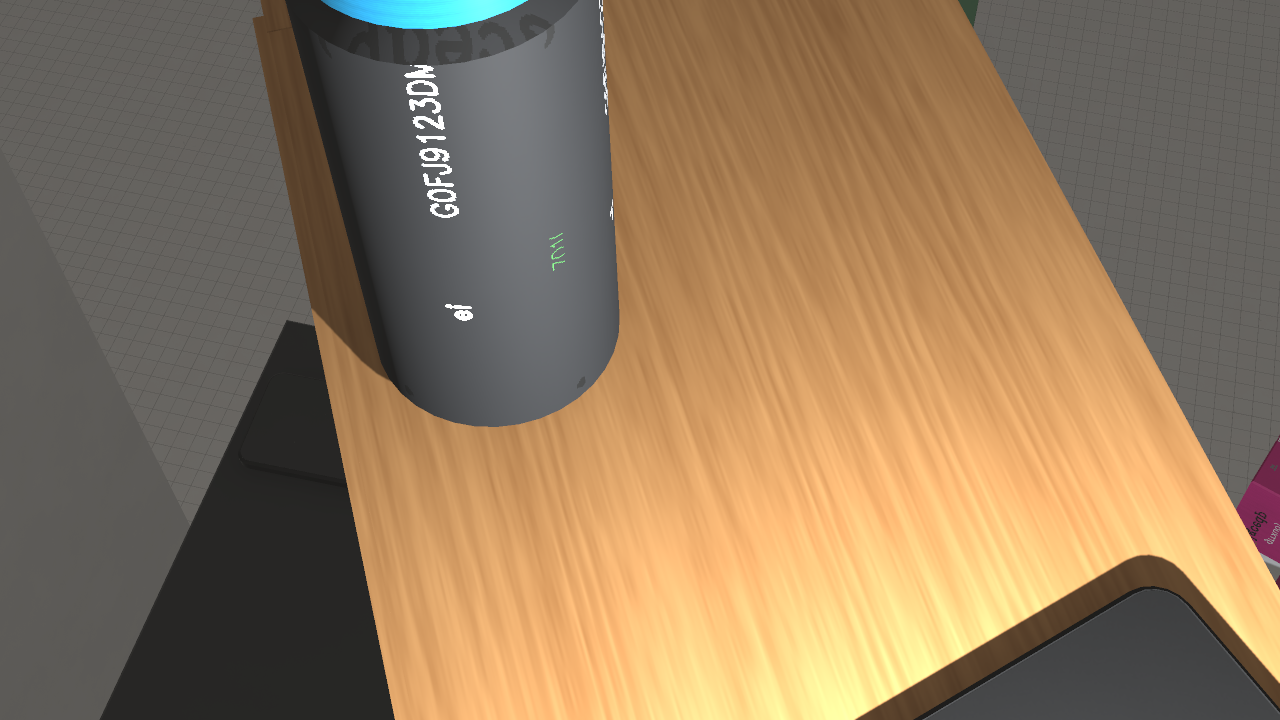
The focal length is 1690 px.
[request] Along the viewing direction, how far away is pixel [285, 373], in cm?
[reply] 108.5 cm.
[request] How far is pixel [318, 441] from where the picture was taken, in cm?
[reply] 105.5 cm.
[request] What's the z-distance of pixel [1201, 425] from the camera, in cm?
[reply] 178.5 cm.
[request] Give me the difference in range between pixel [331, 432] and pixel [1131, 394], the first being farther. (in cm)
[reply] 63.0 cm.
